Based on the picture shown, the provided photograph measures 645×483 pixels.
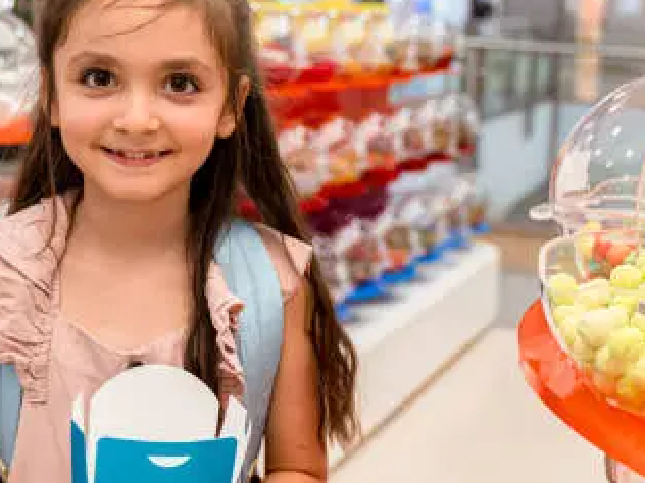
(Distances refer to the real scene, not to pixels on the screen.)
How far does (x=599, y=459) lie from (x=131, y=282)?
3.91 metres

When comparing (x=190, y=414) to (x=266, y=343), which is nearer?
(x=190, y=414)

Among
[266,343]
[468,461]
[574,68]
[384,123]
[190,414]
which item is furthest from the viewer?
[574,68]

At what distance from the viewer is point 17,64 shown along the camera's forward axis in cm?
370

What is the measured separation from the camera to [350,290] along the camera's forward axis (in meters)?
5.85

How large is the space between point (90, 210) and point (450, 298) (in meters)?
4.98

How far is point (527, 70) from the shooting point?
32.5 feet

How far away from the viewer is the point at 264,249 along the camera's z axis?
5.84 ft

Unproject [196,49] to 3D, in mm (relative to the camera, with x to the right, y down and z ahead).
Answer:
(-145, -221, 1623)

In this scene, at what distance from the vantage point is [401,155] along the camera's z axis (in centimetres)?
647

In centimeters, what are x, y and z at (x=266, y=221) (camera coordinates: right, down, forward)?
(-8, -3, 189)

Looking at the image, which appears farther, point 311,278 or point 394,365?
point 394,365

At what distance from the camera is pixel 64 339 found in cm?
167

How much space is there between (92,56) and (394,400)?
4.36 m

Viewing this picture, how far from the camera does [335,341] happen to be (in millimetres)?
1775

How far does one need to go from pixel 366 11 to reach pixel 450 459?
1.97m

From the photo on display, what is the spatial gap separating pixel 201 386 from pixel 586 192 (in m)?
1.01

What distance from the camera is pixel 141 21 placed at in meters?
1.60

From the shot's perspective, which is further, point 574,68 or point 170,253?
point 574,68

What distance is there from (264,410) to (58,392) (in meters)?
0.26

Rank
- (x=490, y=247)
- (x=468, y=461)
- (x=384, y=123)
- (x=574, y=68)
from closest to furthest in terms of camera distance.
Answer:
(x=468, y=461) → (x=384, y=123) → (x=490, y=247) → (x=574, y=68)

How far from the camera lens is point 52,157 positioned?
181cm

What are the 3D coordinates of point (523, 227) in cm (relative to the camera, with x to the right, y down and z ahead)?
(141, -10, 985)
